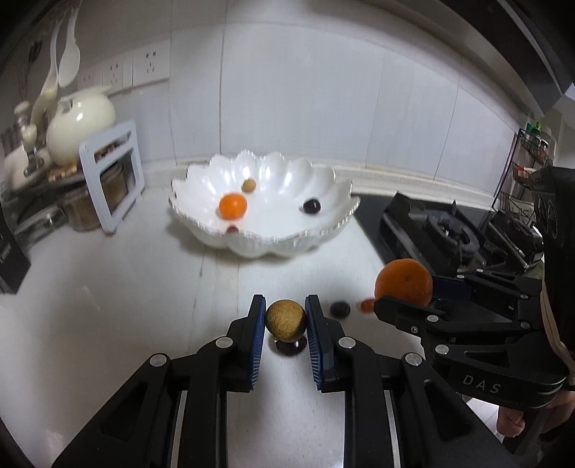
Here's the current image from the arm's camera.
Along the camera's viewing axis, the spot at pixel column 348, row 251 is thirty-two centimetres out.
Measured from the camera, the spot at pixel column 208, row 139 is forty-one centimetres away.
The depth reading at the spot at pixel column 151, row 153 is forty centimetres.
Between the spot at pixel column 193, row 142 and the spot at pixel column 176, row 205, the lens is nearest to the spot at pixel column 176, row 205.
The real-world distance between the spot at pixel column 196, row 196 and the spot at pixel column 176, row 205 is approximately eight centimetres.
